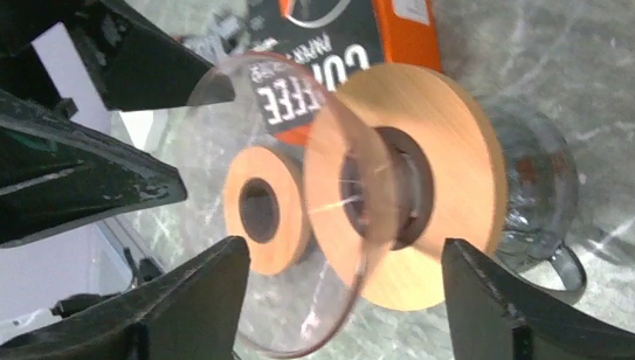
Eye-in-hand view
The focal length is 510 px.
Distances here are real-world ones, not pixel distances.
direct distance the point at (x=613, y=59)–the point at (x=353, y=254) - 19.4 cm
direct distance the point at (x=195, y=129)–the point at (x=149, y=311) - 13.1 cm
direct distance the point at (x=526, y=336)–the point at (x=338, y=353) - 39.6 cm
depth to the point at (x=353, y=254) - 16.5 cm
the point at (x=613, y=59) to the point at (x=526, y=336) depth separation - 18.4 cm
farther from viewpoint the point at (x=195, y=129) vs the point at (x=338, y=353) - The point at (x=338, y=353)
the point at (x=149, y=311) depth (from camera) - 9.1 cm
the point at (x=437, y=181) depth (from camera) - 22.2 cm
